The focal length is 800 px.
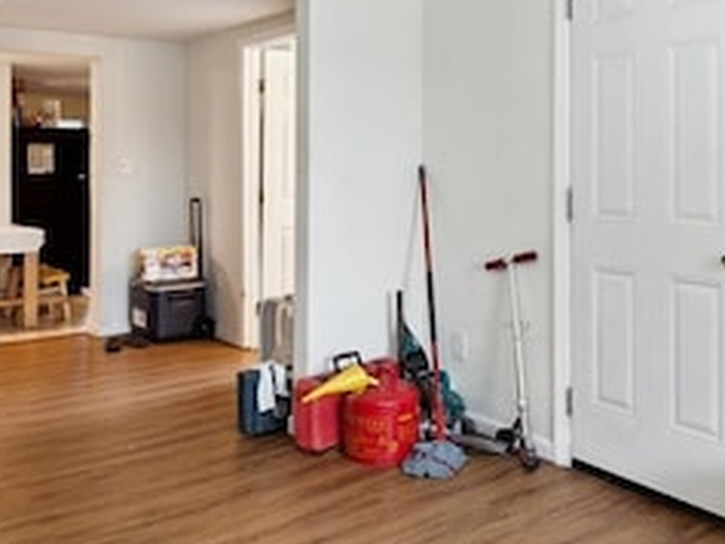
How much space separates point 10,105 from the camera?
24.0 ft

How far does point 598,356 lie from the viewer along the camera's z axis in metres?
3.18

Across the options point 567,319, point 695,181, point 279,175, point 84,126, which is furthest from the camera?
point 84,126

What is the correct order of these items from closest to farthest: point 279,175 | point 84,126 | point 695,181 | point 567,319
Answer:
point 695,181
point 567,319
point 279,175
point 84,126

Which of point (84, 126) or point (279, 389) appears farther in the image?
point (84, 126)

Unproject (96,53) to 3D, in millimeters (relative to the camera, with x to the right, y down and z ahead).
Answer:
(-1928, -1642, 5961)

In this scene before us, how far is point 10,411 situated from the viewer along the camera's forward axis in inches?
173

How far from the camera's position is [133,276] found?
6208mm

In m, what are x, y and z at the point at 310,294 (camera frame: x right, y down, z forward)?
(-0.22, 0.08, 3.81)

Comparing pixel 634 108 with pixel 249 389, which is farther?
pixel 249 389

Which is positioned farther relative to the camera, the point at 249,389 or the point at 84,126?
the point at 84,126

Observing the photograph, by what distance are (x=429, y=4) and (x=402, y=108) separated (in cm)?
54

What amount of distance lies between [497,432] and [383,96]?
5.45 ft

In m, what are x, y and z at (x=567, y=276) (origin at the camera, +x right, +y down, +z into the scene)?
(0.86, 0.01, 3.28)

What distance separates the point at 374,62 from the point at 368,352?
1425 millimetres

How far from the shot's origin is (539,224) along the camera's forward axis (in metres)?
3.36

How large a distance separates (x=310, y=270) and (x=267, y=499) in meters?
1.07

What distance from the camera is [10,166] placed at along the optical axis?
7.44 m

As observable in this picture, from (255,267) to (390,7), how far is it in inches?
96.4

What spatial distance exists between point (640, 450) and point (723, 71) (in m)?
1.44

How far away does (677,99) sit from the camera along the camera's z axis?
8.87 ft

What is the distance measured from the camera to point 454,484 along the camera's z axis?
10.6ft

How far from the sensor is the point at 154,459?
3.61 metres
